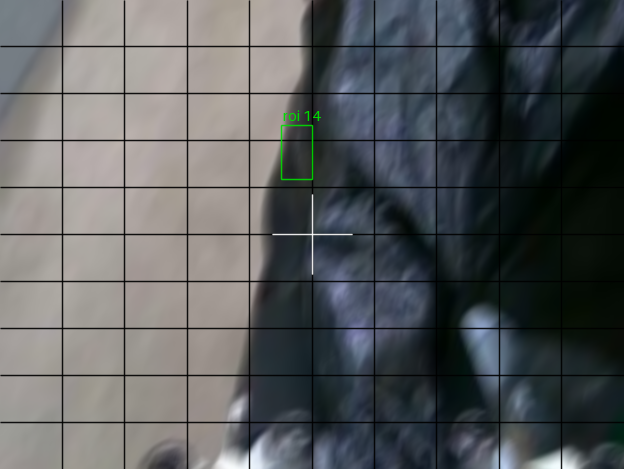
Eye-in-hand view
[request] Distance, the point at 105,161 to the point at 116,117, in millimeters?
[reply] 35 mm
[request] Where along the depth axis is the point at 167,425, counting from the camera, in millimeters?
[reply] 443 mm
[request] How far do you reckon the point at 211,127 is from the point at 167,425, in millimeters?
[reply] 200 mm
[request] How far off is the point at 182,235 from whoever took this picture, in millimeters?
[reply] 505 mm
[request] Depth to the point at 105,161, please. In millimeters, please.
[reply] 531 mm
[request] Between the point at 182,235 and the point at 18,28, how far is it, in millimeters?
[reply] 194 mm
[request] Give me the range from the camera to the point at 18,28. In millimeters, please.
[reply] 526 mm
